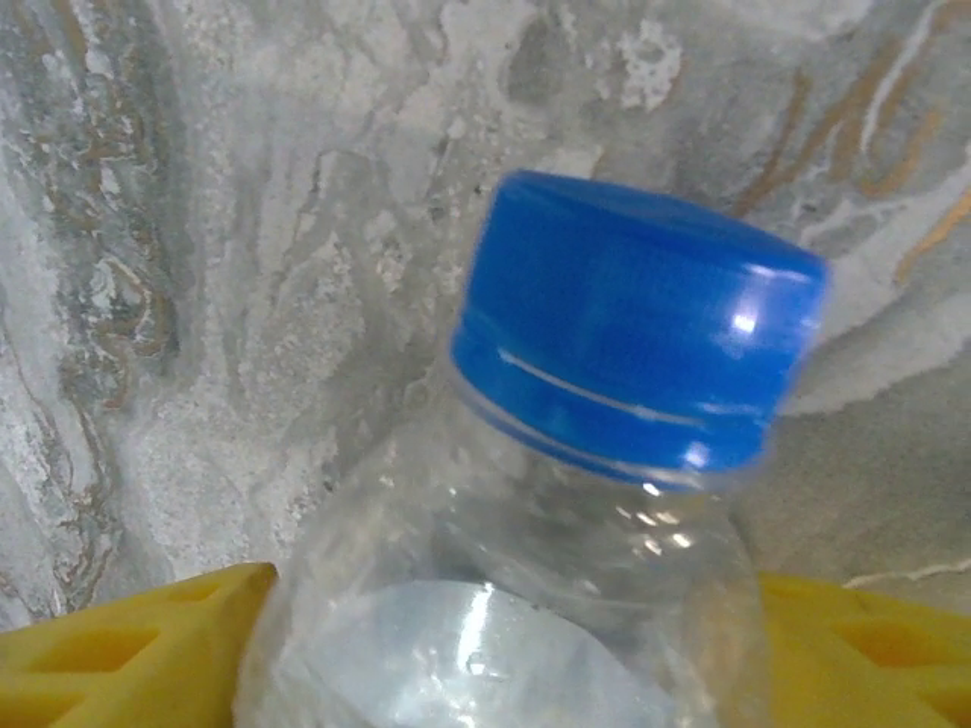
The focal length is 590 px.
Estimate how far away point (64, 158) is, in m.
0.105
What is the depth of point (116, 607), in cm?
7.5
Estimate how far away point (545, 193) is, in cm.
6.3
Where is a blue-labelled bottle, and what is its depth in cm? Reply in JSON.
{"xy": [531, 560], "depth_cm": 6.9}
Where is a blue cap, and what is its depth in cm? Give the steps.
Pixel: (634, 326)
Endpoints: (589, 460), (676, 199)
Size in the image = √((676 - 589)² + (460 - 199)²) = 275 px
Physical size ≈ 3.0 cm
Distance from the camera = focal length × physical size / size in the image = 590 × 3.0 / 275 = 6.4 cm
